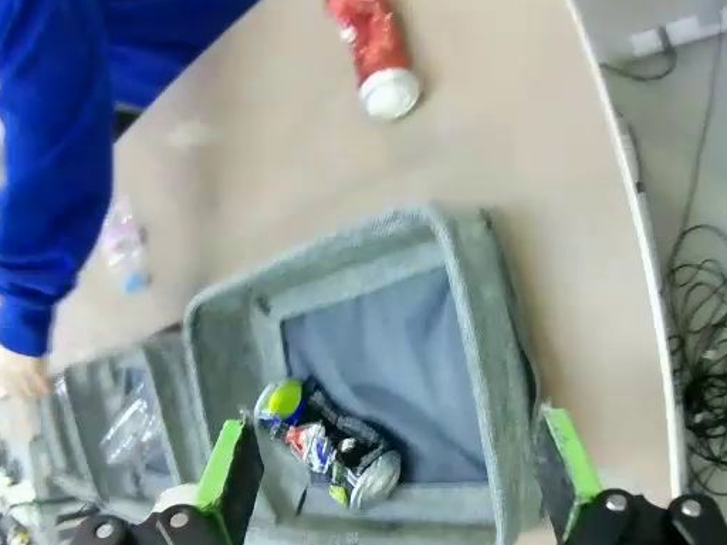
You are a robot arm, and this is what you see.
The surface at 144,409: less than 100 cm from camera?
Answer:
yep
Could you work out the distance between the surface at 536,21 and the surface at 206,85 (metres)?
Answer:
about 0.423 m
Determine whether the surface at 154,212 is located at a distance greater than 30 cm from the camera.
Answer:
yep
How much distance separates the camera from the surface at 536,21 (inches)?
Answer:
about 12.8 in
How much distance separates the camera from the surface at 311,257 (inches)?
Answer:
about 14.3 in
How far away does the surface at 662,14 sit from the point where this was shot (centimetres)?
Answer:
about 92.3 cm
